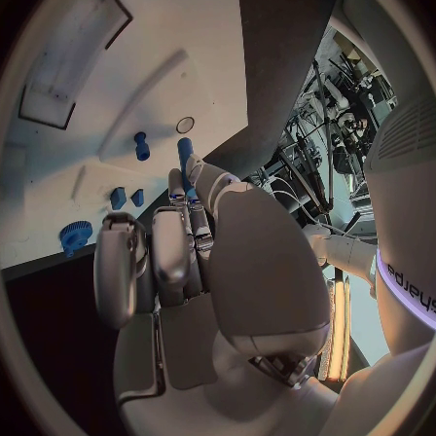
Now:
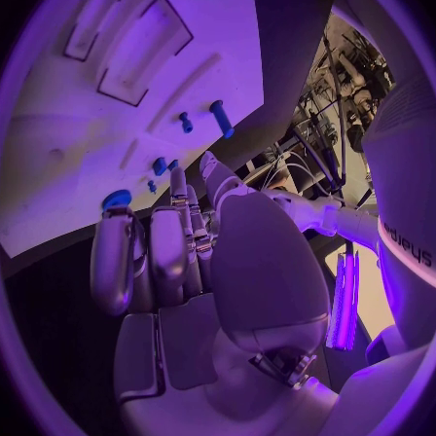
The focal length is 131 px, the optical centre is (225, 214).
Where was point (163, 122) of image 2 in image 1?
[115, 145]
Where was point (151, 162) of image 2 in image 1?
[107, 192]
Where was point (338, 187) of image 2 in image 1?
[325, 212]
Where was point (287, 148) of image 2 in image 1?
[273, 172]
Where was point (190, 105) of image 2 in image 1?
[148, 123]
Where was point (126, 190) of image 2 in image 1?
[85, 221]
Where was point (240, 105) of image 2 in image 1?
[219, 125]
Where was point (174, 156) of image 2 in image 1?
[137, 185]
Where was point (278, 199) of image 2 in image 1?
hidden
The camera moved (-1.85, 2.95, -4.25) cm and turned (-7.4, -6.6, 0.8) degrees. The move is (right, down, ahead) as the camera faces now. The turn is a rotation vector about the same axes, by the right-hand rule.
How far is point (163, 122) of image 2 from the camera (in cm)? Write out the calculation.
Same point in image 1: (115, 145)
Lens distortion: too large to triangulate
Estimated depth ≈ 13.8 cm
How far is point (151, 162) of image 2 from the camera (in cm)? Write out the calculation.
Same point in image 1: (107, 192)
Lens distortion: too large to triangulate
Estimated depth ≈ 19.1 cm
